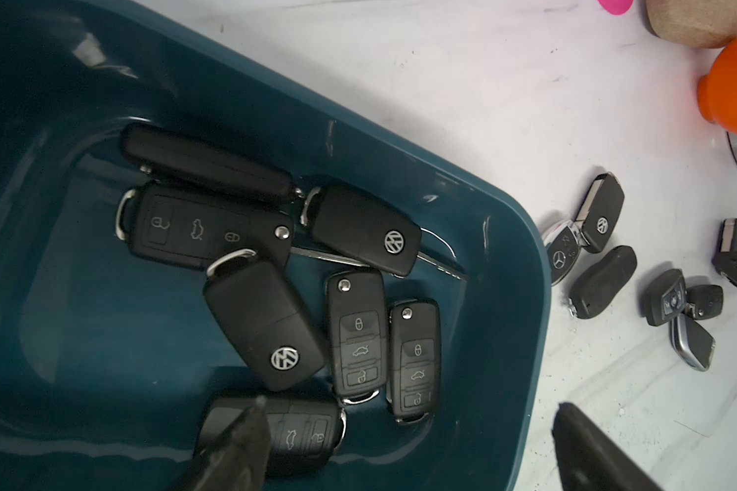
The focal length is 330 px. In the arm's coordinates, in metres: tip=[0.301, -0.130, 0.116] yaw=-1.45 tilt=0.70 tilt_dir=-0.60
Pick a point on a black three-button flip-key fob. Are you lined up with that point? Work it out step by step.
Black three-button flip-key fob: at (354, 289)
Going straight down, the gripper lands at: (328, 344)
Error right in the image ~ 0.014 m
Error up in the image ~ 0.024 m
Image right, in the arm's axes = (cos(yaw), sin(yaw)) = (cos(-1.45), sin(-1.45)) = (0.121, -0.993)
Image up, in the arm's axes = (-sin(yaw), cos(yaw)) = (0.993, 0.121)
Move = error right * image right + error up * image up = 0.014 * (0.121, -0.993) + 0.024 * (0.993, 0.121) = (0.026, -0.011) m
New position = tip + move = (0.301, -0.130) + (0.026, -0.011) = (0.327, -0.141) m
Length of the move = sqrt(0.026**2 + (-0.011)**2) = 0.028 m
Lined up (within 0.02 m)? 0.028 >= 0.02, so no
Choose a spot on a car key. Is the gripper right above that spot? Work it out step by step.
Car key: at (258, 309)
Going straight down, the gripper lands at: (328, 344)
Error right in the image ~ -0.033 m
Error up in the image ~ 0.020 m
Image right, in the arm's axes = (cos(yaw), sin(yaw)) = (cos(-1.45), sin(-1.45)) = (0.121, -0.993)
Image up, in the arm's axes = (-sin(yaw), cos(yaw)) = (0.993, 0.121)
Move = error right * image right + error up * image up = -0.033 * (0.121, -0.993) + 0.020 * (0.993, 0.121) = (0.016, 0.035) m
New position = tip + move = (0.301, -0.130) + (0.016, 0.035) = (0.317, -0.095) m
Length of the move = sqrt(0.016**2 + 0.035**2) = 0.038 m
Lined up (within 0.02 m)? 0.038 >= 0.02, so no
